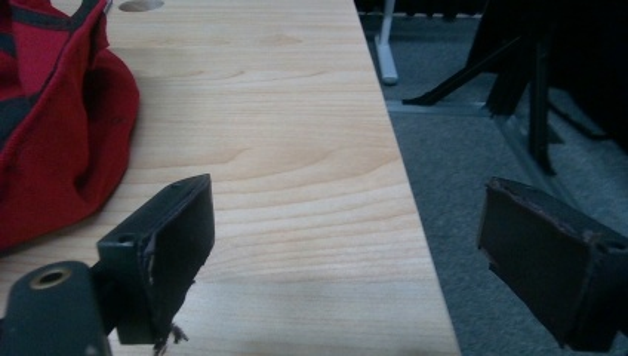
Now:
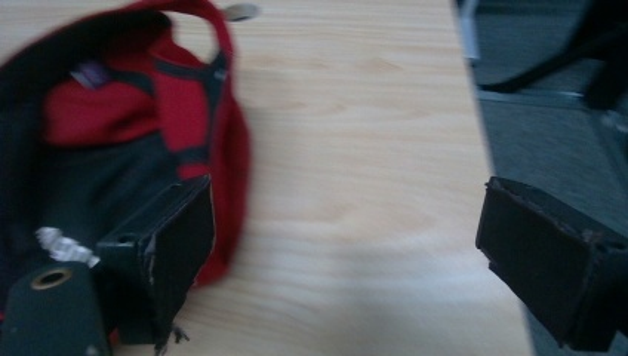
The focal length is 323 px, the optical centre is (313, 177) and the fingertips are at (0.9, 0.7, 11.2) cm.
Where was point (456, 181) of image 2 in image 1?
[359, 121]
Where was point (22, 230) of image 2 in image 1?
out of view
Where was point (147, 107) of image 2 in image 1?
[10, 68]
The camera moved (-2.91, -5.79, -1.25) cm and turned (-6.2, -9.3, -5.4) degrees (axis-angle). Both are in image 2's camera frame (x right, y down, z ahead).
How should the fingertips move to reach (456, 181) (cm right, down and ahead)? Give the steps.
Same point in image 1: (359, 121)
Lens distortion: small
Without the rotation = (359, 121) rotated by (6.2, 9.3, 5.4) degrees = (423, 89)
Shift in y = 89 − 181 = -92 px
Pixels from centre = 89 − 177 = -88 px
Depth = (focal length × move down − pixels from centre × move ahead) ÷ shift = (323 × (-5.79) − (-88) × (-1.25)) ÷ (-92) = (-1870.17 − 110) ÷ (-92) = -1980.17 ÷ (-92) = 21.5 cm
Right of the camera = (x − centre x) × depth ÷ focal length = (456 − 313) × 21.5 ÷ 323 = 9.5 cm
Down from the camera = (y − centre y) × depth ÷ focal length = (181 − 177) × 21.5 ÷ 323 = 0.3 cm
Offset = (right, down, depth) − fingertips = (9.5, 0.3, 21.5) − (0.9, 0.7, 11.2) = (8.6, -0.4, 10.3) cm
If I closed now, would that point be between the fingertips? no
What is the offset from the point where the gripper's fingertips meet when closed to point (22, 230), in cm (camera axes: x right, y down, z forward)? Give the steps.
Same point in image 1: out of view, so can't triangulate
Depth by eye ≈ 19.1 cm
Right of the camera ≈ -17.4 cm
Down from the camera ≈ 3.2 cm
Offset = (right, down, depth) − fingertips = (-17.4, 3.2, 19.1) − (0.9, 0.7, 11.2) = (-18.3, 2.5, 7.9) cm
If I closed now, would that point be between the fingertips? no
